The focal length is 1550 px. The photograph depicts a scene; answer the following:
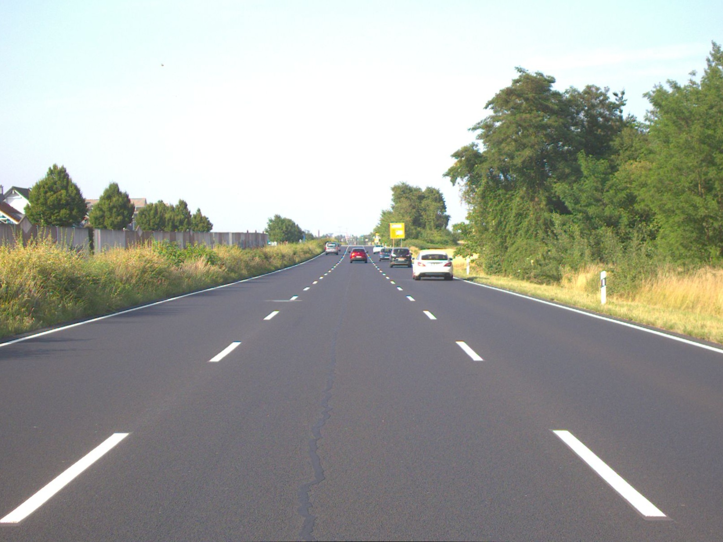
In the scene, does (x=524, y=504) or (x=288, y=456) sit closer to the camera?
(x=524, y=504)

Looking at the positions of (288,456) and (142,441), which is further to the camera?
(142,441)

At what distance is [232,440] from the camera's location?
12126 millimetres

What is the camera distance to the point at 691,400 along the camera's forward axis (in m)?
15.5

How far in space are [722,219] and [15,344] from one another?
49355 mm

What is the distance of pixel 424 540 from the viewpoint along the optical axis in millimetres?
7999

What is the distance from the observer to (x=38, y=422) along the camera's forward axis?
44.0 feet

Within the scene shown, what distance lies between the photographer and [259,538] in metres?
8.07

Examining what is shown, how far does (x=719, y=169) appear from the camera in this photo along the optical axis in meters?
68.3

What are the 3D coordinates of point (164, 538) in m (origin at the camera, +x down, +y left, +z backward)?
(1.39, 1.03, -8.08)

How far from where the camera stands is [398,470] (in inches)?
414

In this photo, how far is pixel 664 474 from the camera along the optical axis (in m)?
10.5

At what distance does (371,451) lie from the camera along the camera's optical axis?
11.5 meters

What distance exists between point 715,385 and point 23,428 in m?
7.91

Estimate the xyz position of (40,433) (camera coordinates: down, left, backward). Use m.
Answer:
(1.30, 2.59, -12.48)

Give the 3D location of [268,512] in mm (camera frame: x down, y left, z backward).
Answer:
(1368, 529, -8831)

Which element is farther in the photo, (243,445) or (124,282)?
(124,282)

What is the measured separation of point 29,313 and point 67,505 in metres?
20.3

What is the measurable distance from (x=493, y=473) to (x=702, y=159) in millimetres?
59207

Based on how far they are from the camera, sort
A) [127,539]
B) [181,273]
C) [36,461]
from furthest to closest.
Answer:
[181,273] > [36,461] > [127,539]

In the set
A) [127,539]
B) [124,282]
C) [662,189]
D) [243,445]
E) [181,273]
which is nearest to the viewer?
[127,539]

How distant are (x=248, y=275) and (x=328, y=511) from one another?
217 ft

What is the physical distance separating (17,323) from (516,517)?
63.5 ft
